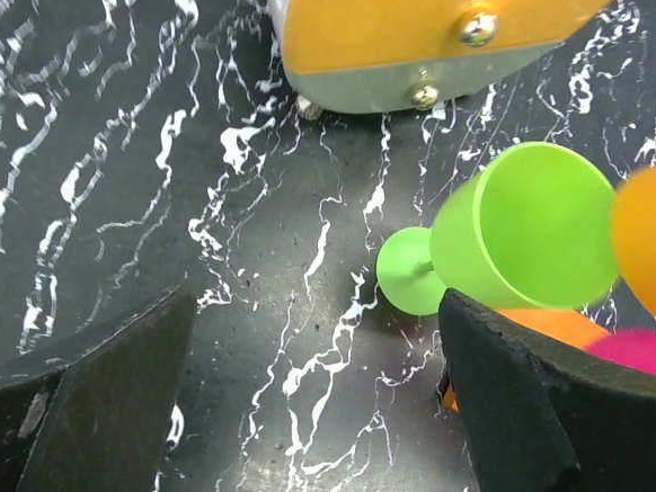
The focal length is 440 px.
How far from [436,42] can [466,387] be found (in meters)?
0.23

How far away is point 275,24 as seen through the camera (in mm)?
261

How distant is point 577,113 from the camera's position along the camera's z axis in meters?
0.43

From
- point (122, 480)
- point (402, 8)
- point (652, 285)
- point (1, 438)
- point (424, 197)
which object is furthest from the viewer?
point (424, 197)

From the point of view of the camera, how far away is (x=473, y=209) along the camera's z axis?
0.21 meters

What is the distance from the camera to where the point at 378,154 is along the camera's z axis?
384mm

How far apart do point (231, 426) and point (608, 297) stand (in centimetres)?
34.3

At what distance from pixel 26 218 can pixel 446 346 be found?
321 mm

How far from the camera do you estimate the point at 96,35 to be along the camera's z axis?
357mm

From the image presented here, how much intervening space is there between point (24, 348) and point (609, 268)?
366mm

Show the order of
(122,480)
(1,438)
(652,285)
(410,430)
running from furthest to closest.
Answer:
(410,430) > (652,285) > (122,480) > (1,438)

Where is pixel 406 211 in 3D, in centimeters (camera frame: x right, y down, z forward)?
(6.7, -3.0, 37.9)

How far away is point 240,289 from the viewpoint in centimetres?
33.9

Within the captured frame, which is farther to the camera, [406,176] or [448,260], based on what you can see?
[406,176]

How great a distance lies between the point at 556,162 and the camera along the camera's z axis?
0.744 feet

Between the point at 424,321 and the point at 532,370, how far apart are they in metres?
0.28

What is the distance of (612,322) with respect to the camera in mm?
396

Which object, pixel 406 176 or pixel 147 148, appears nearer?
pixel 147 148

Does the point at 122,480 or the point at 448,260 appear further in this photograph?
the point at 448,260

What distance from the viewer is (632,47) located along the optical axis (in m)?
0.47

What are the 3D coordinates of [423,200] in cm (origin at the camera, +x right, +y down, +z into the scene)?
(8.2, -3.9, 38.4)

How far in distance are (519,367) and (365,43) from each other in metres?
0.23

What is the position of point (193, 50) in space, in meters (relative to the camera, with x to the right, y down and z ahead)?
(-0.115, -0.168, 0.371)
